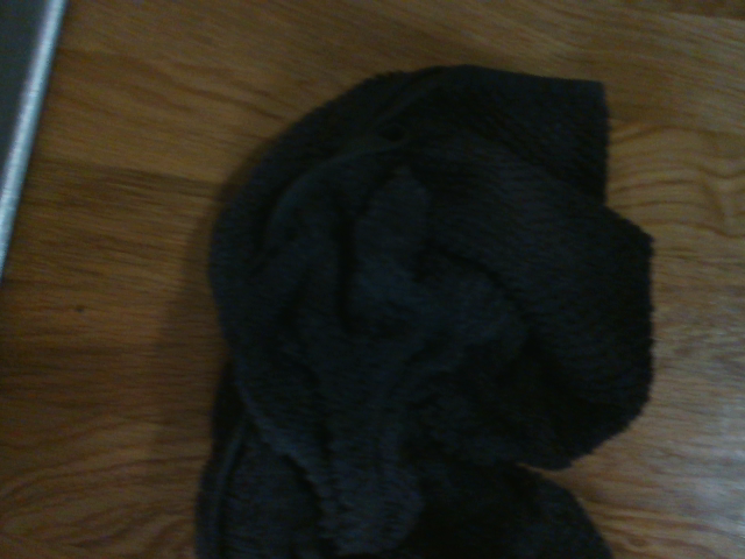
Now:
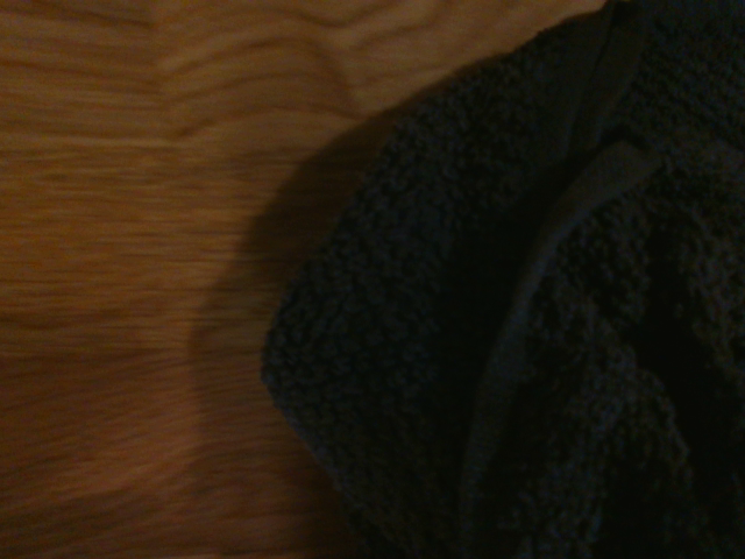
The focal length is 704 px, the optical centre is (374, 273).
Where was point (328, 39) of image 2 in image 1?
[716, 184]
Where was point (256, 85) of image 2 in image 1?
[662, 208]
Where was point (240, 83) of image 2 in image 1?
[651, 205]
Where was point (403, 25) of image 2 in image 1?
out of view
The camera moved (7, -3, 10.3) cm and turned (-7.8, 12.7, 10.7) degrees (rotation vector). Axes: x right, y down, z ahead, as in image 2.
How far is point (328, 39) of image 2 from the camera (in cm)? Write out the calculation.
Same point in image 1: (716, 184)
Lens distortion: small
Without the rotation = (716, 184) rotated by (7.8, -12.7, -10.7) degrees = (518, 49)
Disparity in x = 518 − 328 = 190 px
Pixels from centre = 518 − 374 = 144 px
Depth = (focal length × move right − pixels from centre × move ahead) ÷ disparity = (704 × 7 − 144 × 10.3) ÷ 190 = (4928 − 1483.2) ÷ 190 = 3444.8 ÷ 190 = 18.1 cm
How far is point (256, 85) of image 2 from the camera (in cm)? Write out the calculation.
Same point in image 1: (662, 208)
Lens distortion: small
Without the rotation = (662, 208) rotated by (7.8, -12.7, -10.7) degrees = (473, 80)
Disparity in x = 473 − 256 = 217 px
Pixels from centre = 473 − 374 = 99 px
Depth = (focal length × move right − pixels from centre × move ahead) ÷ disparity = (704 × 7 − 99 × 10.3) ÷ 217 = (4928 − 1019.7) ÷ 217 = 3908.3 ÷ 217 = 18.0 cm
